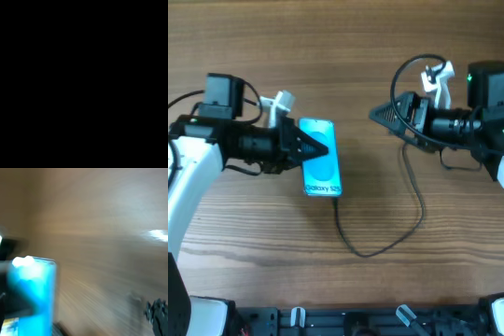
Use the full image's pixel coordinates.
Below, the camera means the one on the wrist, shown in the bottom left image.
Q: The phone at column 34, row 290 sideways from the fingers: how far, in metres?
A: 0.053 m left.
Q: Depth reading at the phone at column 34, row 290, in metres?
A: 0.181 m.
